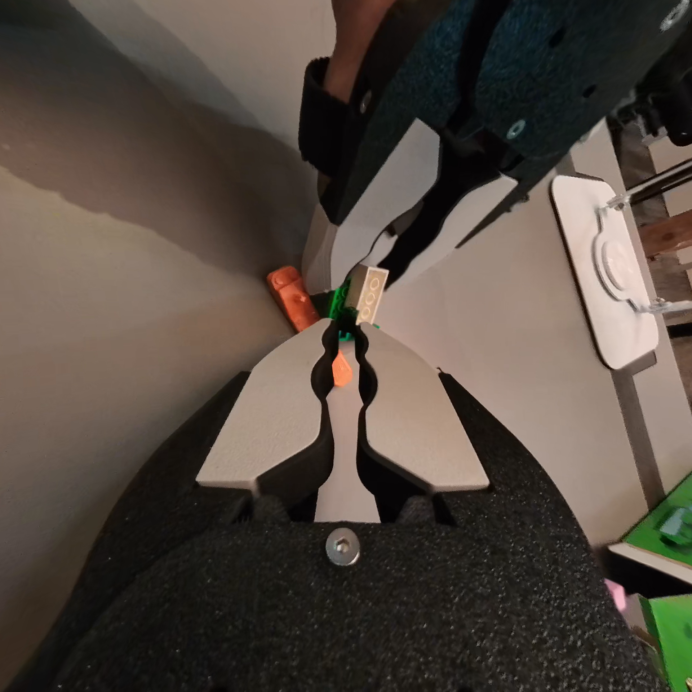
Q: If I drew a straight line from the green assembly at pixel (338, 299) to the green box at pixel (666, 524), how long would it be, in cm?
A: 38.9 cm
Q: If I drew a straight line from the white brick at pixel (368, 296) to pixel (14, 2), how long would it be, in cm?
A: 20.1 cm
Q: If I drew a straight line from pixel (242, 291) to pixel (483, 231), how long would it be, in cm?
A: 21.6 cm
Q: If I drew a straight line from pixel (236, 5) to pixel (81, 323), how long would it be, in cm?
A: 21.1 cm
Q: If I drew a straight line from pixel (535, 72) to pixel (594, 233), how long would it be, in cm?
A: 36.6 cm
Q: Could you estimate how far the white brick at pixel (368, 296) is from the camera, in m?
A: 0.152 m
